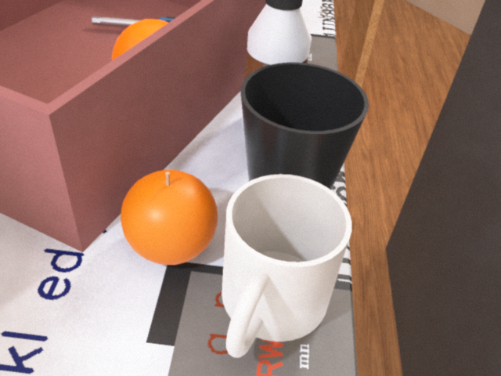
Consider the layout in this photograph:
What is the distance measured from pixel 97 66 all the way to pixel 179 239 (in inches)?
11.75

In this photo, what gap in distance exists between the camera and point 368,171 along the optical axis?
1888mm

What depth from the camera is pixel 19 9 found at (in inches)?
23.38

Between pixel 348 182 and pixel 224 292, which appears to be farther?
pixel 348 182

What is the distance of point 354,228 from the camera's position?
1667mm

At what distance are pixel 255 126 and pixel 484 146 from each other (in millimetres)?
785

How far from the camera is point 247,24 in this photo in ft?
1.588

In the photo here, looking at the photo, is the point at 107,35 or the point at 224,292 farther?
the point at 107,35

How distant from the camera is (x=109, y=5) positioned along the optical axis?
650mm

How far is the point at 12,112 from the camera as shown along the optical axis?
292 millimetres

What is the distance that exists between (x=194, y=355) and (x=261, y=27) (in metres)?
0.257

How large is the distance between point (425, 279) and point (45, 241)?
3.421 ft

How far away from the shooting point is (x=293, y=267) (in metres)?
0.267

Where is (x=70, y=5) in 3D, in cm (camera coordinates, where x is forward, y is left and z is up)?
(64.0, 23.0, 23.4)

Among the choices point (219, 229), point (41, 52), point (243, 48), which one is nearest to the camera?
point (219, 229)

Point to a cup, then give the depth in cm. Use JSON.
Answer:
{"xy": [300, 109], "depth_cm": 40.3}

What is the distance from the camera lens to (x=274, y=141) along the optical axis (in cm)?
33.2

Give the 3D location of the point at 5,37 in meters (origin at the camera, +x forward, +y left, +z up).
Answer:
(0.569, 0.280, 0.171)
